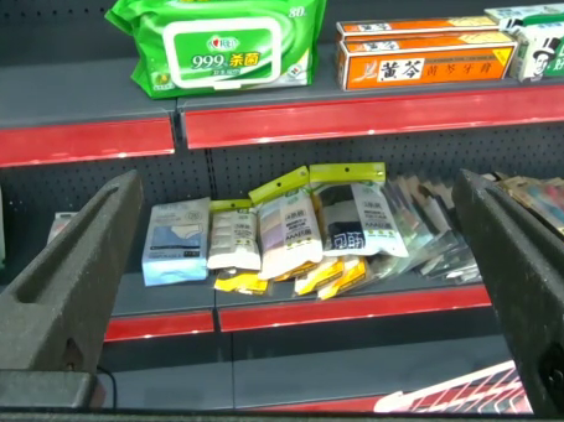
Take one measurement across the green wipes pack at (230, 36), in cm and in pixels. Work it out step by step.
Physical span ~ 18.8 cm
Endpoints: (135, 45), (318, 29)
Apparent span = sqrt((318 - 135)**2 + (45 - 29)**2) = 184 px
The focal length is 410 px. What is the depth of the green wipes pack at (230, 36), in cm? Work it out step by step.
Depth = focal length * physical span / apparent span = 410 * 18.8 / 184 = 41.9 cm
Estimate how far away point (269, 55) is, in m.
0.42
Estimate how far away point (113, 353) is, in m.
1.06
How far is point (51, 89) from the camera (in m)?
0.49
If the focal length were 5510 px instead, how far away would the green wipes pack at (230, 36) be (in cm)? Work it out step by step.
Depth = focal length * physical span / apparent span = 5510 * 18.8 / 184 = 563.0 cm
